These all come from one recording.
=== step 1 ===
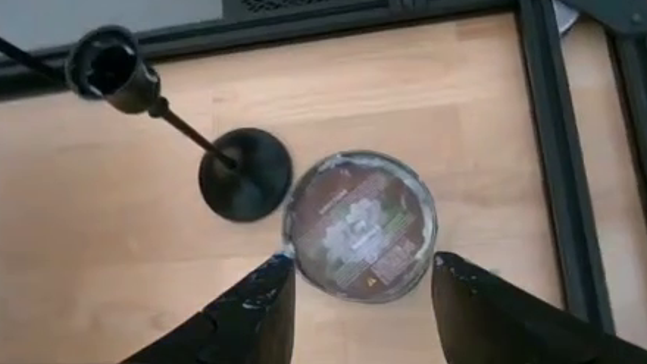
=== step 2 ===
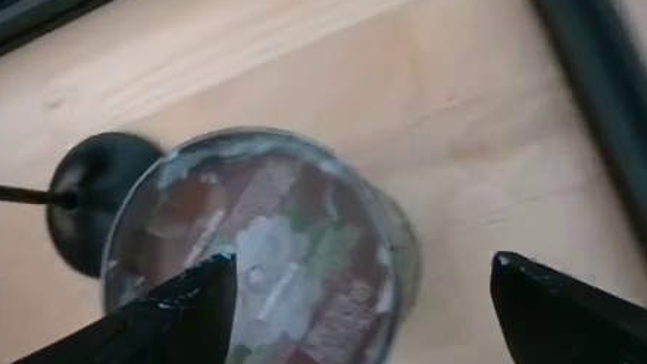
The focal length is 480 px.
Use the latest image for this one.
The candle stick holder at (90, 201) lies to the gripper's left.
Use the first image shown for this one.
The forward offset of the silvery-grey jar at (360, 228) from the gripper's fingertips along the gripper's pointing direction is 13 cm.
